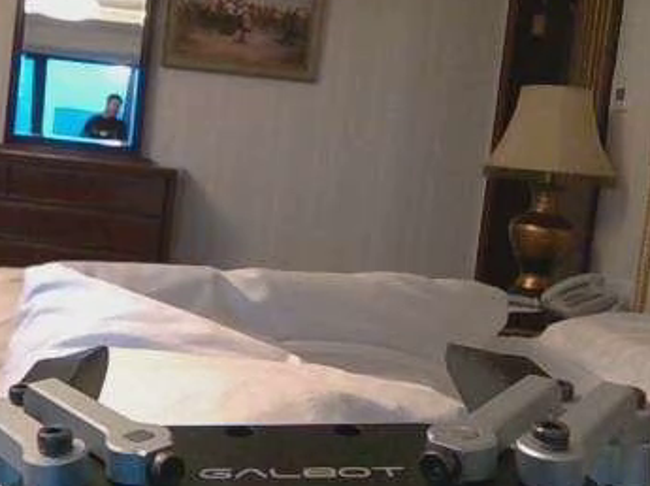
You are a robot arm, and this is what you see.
- What's the 3D distance pixel <176, 172> to pixel <281, 236>? Tell me briefly.
- About 0.77 metres.
- For the log: distance between pixel <398, 16> and pixel <649, 189>? Tell me briefly.
- Best guess: 1.80 metres.
- How far back from the lens is pixel <176, 172>? Tell me briefly.
- Maybe 3.27 metres.
- What distance is pixel <398, 16> from the camera at? Tell me briefly.
- Roughly 3.78 metres from the viewpoint.
- Report the depth difference of pixel <281, 236> with respect to pixel <649, 189>. Tell me briefly.
- It's 1.43 metres farther away.
- Pixel <304, 174> — depth? Tell me briefly.
- Roughly 3.81 metres.
- Compute the depth of pixel <238, 144> in camera coordinates. Tell me briefly.
- 3.75 metres from the camera.
- How far back from the lens is pixel <319, 262>? Tell me briefly.
- About 3.88 metres.
